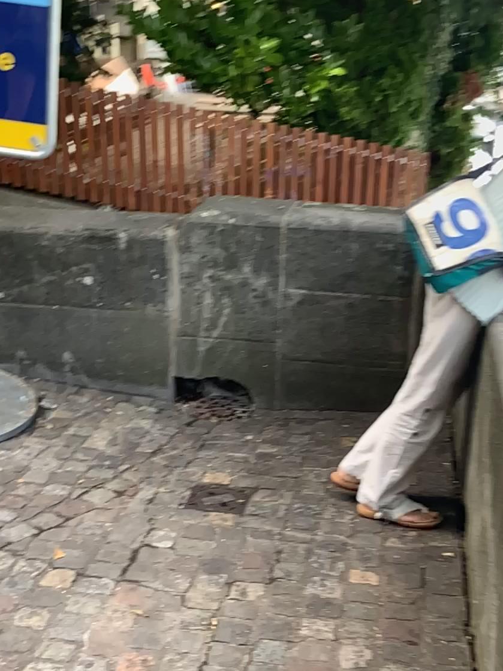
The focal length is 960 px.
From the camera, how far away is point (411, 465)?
3101mm

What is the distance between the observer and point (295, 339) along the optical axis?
4034mm

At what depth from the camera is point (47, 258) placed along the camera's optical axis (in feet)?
13.4

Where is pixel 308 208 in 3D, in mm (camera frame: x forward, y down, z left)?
(3978, -521, -235)

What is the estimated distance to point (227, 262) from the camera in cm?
400

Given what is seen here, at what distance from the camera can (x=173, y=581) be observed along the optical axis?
269 centimetres

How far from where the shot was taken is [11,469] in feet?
11.0

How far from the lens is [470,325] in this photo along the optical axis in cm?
268

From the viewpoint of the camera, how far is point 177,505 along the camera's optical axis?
3161 mm

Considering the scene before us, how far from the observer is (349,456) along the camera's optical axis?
324 centimetres

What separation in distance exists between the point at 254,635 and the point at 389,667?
0.36 metres

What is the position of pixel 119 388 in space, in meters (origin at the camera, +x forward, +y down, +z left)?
(4.21, 0.23, 0.58)

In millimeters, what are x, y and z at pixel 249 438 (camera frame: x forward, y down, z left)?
(3757, 405, 6)

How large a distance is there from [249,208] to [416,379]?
4.54 ft
